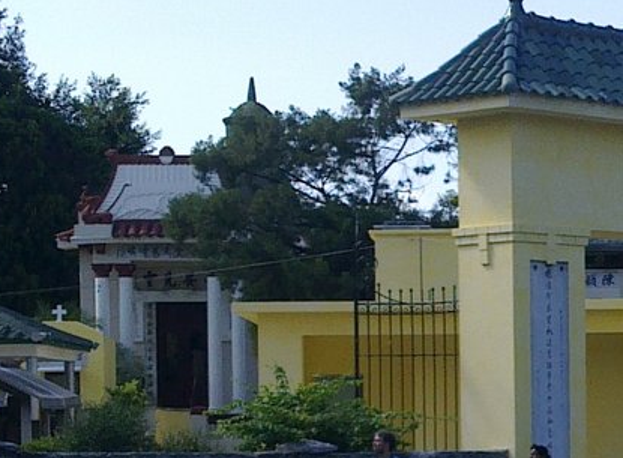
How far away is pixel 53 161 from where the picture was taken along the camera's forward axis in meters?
62.8

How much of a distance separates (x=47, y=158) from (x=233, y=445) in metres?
35.9

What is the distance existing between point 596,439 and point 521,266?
501 inches

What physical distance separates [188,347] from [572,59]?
32.5 m

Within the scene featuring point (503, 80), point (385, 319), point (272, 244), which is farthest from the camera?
point (272, 244)

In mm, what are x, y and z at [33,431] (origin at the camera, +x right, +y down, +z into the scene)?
(-4664, 3408, 32552)

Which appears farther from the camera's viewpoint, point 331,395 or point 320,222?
point 320,222

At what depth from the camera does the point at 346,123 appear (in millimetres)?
43319

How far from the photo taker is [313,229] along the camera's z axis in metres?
42.5

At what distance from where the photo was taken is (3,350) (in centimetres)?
3189

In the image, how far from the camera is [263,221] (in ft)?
140

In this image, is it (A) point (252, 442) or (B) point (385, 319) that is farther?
(B) point (385, 319)

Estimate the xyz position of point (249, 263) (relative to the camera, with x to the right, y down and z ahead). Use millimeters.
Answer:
(-1368, 769, 42851)

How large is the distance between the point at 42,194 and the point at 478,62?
39.5 m

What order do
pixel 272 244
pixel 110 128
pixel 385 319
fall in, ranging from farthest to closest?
pixel 110 128, pixel 272 244, pixel 385 319

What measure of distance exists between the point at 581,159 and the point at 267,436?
16.1ft

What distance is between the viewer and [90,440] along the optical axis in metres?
22.8

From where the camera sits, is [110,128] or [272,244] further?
[110,128]

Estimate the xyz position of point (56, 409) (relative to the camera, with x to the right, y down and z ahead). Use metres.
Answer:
(-4.08, 2.88, 30.94)

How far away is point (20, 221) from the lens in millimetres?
59667

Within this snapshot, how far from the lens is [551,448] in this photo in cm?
2198

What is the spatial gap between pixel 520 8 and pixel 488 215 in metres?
2.69

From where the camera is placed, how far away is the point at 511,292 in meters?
21.7
